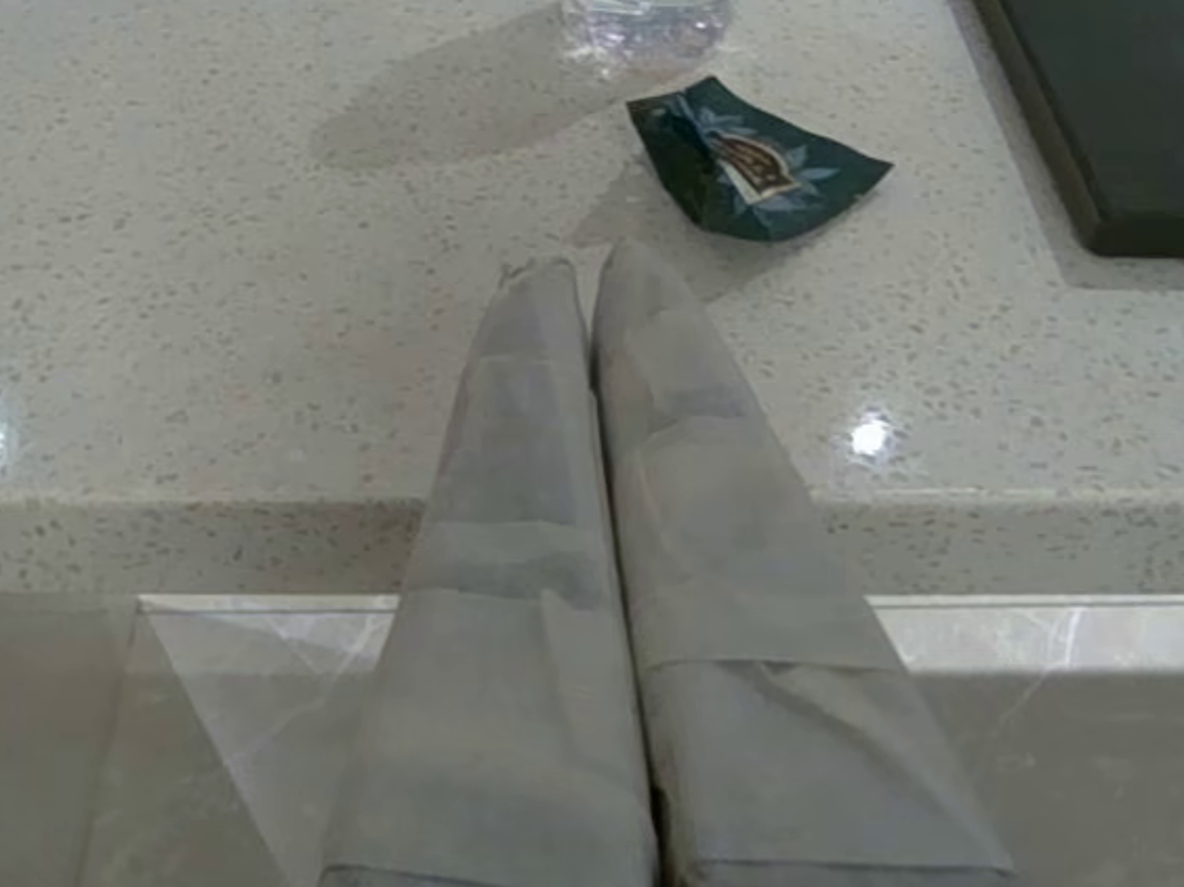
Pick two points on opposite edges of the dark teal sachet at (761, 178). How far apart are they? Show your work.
Actual size ≈ 7.1 cm
Edge pixels: (629, 115), (837, 215)
Size in the image = √((837 − 629)² + (215 − 115)²) = 231 px
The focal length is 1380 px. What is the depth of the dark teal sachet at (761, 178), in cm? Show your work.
Distance from the camera = focal length × actual size ÷ size in the image = 1380 × 7.1 ÷ 231 = 42.4 cm
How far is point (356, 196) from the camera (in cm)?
42.4
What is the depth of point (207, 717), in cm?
130.7
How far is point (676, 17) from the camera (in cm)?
47.1
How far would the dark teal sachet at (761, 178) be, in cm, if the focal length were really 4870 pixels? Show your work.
Distance from the camera = focal length × actual size ÷ size in the image = 4870 × 7.1 ÷ 231 = 149.7 cm
